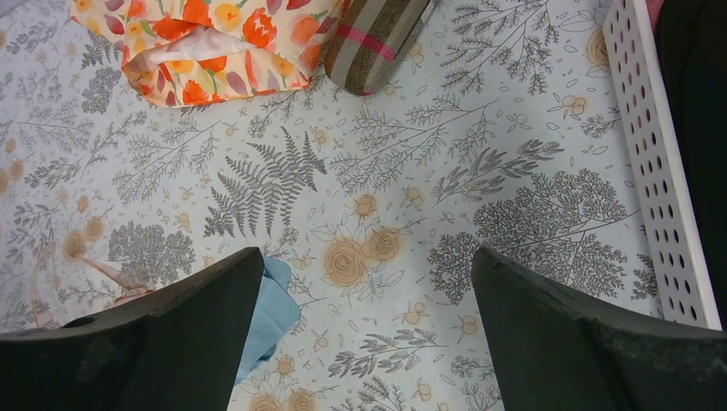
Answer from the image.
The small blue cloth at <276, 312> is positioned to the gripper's left.
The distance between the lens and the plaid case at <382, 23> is 0.301 meters.
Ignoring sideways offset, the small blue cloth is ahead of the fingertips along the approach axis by 0.072 meters.
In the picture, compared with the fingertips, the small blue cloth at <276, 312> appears lower.
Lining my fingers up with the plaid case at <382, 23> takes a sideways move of 0.013 meters to the right.
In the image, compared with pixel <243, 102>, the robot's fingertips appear lower.
